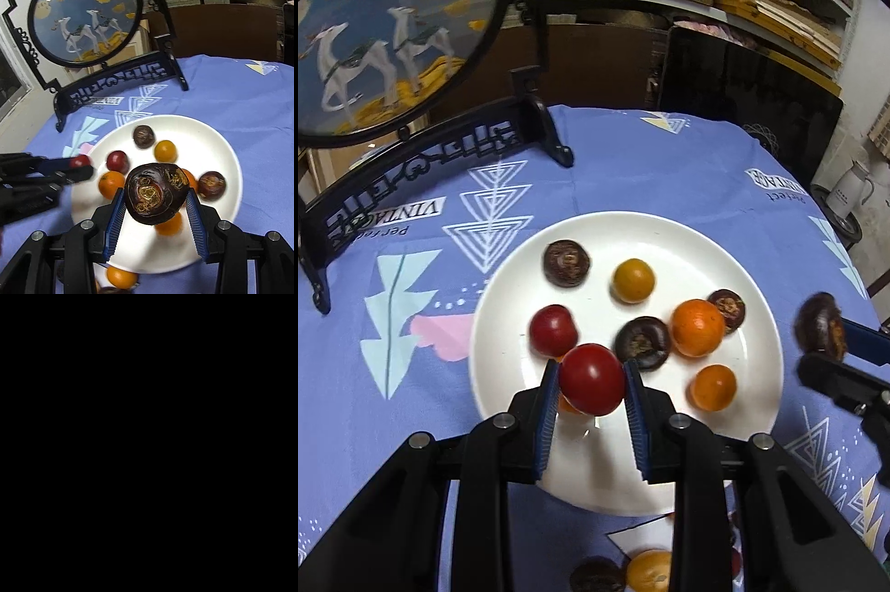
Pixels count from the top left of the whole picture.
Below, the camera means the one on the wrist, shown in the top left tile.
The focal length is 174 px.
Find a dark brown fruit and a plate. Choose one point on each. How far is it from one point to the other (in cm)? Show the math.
Dark brown fruit: at (155, 193), depth ~ 10.5 cm
Plate: at (211, 137), depth ~ 26.1 cm
Gap across the image ~ 9.8 cm
Depth gap = 26.1 - 10.5 = 15.6 cm
Straight-line distance = sqrt(gap across the image**2 + depth gap**2) = sqrt(9.8**2 + 15.6**2) = 18.4 cm
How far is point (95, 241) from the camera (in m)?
0.07
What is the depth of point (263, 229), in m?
0.17
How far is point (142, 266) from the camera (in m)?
0.17
